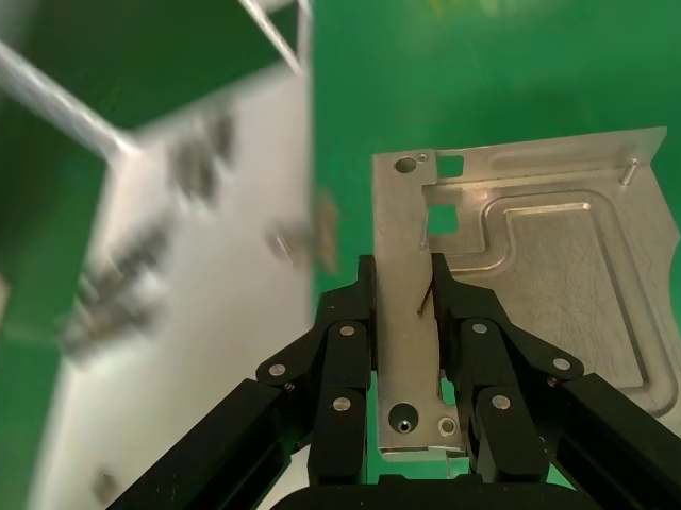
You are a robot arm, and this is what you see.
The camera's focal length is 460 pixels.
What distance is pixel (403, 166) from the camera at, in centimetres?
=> Roughly 18.7 centimetres
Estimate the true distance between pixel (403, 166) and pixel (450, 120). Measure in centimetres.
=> Roughly 21.1 centimetres
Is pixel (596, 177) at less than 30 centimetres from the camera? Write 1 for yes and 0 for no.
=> 1
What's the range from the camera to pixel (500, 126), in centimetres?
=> Roughly 35.1 centimetres
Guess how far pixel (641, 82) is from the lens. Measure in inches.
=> Roughly 12.5 inches
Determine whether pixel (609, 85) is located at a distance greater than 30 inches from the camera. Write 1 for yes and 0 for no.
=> 0
